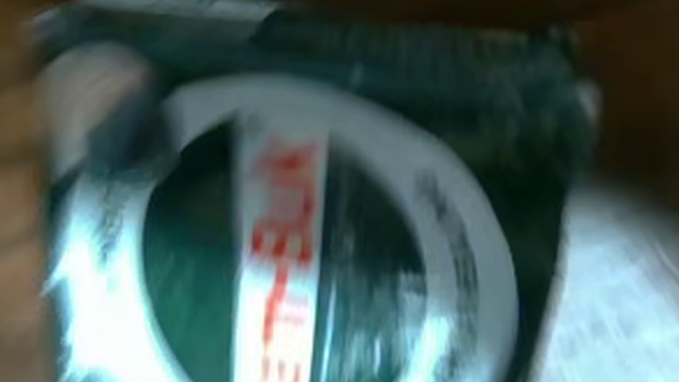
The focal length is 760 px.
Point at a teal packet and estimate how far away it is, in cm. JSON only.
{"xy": [316, 165], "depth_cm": 8.6}
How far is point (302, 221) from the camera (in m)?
0.087
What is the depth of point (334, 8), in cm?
10.3
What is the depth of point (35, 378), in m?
0.137
